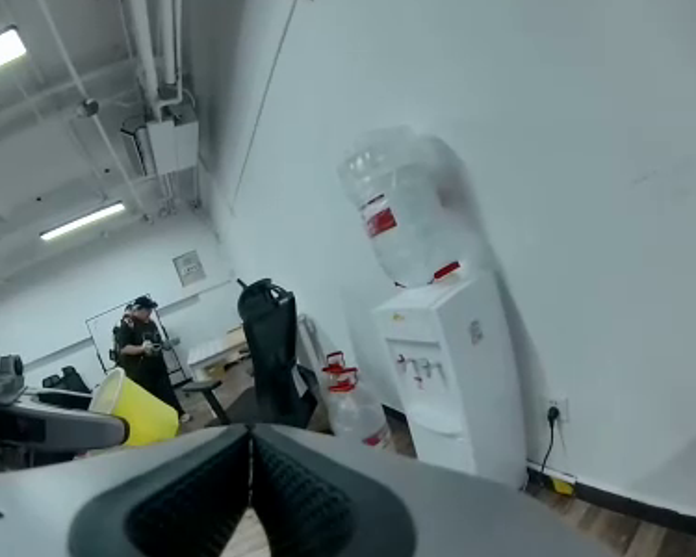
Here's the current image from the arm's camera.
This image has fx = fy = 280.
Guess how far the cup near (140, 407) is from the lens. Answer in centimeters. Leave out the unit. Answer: 19.5
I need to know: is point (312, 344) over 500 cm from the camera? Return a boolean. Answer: false
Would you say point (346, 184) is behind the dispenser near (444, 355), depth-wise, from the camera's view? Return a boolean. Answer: true
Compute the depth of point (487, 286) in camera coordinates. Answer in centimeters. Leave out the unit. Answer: 83.8
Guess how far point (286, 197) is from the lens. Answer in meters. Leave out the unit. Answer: 1.756
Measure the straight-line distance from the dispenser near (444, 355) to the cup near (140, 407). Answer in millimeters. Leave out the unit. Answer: 710
